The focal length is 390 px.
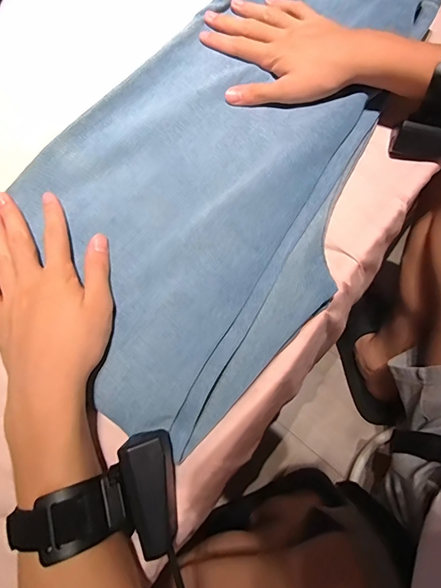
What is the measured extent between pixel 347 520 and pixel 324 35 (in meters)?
0.556

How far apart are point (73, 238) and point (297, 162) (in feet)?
0.701

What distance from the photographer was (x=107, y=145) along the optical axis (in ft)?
1.183

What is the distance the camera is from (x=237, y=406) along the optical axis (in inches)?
12.45

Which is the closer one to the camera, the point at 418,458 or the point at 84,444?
the point at 84,444

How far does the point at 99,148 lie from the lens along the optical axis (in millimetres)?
360

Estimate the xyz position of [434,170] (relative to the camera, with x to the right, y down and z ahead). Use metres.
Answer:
(0.207, -0.120, 0.363)

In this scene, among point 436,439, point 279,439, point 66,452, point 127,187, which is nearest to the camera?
point 66,452

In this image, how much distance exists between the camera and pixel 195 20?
1.303 feet

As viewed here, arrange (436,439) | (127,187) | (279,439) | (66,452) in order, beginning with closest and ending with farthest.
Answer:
(66,452), (127,187), (436,439), (279,439)

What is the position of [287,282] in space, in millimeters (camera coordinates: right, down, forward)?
(54, -11, 318)

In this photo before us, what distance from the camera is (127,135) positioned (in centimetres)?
36.2

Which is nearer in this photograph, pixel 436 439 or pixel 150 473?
pixel 150 473

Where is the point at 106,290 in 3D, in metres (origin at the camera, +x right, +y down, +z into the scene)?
(-0.094, -0.005, 0.328)

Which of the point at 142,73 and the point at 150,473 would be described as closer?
the point at 150,473

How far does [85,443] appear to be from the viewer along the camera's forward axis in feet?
0.930

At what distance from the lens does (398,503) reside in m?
0.512

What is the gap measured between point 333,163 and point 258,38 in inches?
6.51

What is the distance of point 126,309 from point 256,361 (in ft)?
0.381

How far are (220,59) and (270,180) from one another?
170mm

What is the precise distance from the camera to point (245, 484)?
0.777 meters

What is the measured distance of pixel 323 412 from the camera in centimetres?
80.1

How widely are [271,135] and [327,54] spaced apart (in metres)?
0.089
